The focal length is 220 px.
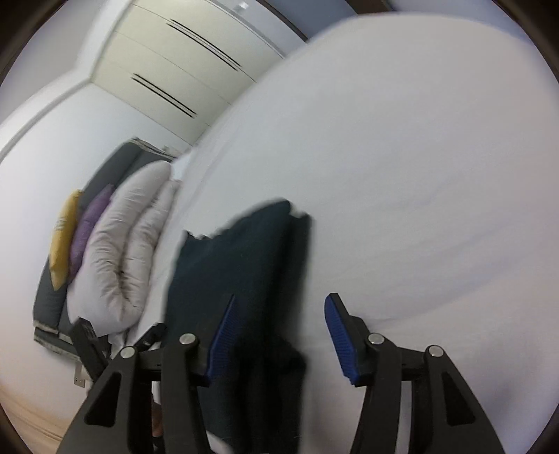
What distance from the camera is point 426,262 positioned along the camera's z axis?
0.126 m

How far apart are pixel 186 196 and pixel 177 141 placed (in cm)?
211.7

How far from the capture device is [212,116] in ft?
7.465

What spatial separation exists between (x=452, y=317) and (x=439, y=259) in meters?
0.042

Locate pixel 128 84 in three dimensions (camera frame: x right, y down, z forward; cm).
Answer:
(-189.2, -192.1, 161.2)

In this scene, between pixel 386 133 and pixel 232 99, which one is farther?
pixel 232 99

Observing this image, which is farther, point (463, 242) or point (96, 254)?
point (96, 254)

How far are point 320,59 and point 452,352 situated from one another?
2.915 feet

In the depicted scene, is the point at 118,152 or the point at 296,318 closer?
the point at 296,318

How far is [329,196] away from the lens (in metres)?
0.229

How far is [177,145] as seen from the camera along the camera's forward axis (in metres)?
2.385

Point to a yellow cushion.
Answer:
(63, 241)

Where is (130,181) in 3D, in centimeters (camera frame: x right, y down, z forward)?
(-77.1, -29.8, 87.9)

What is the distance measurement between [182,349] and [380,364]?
0.073 m

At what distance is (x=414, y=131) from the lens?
0.180 m

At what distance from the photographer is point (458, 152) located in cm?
13.1

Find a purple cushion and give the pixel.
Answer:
(89,227)

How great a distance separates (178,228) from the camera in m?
0.724

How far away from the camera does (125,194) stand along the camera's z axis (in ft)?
2.679
